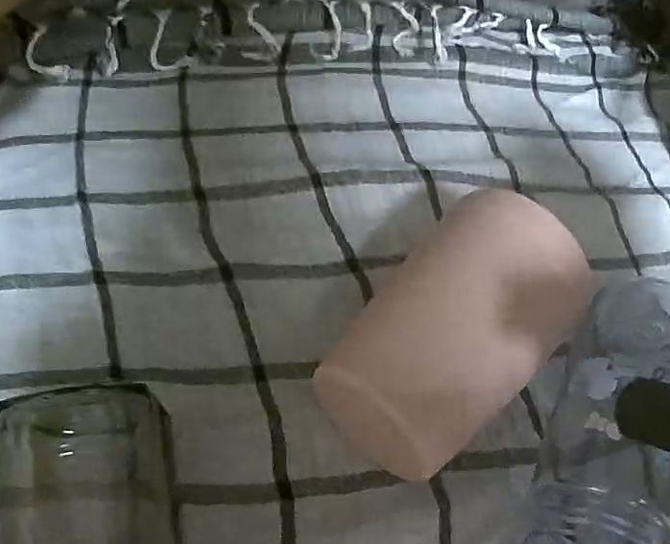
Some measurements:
Input: Which has more distance from the camera: the pink cup at 451,336 or the surface at 585,244?
1. the surface at 585,244
2. the pink cup at 451,336
Output: 1. the surface at 585,244
Input: Measured from the camera, is the surface at 474,411 farther than the surface at 74,162?
1. Yes
2. No
Output: 2. No
Input: I want to know how far the surface at 187,412 is from the camera.
1. 22.9 cm
2. 34.8 cm
Output: 1. 22.9 cm
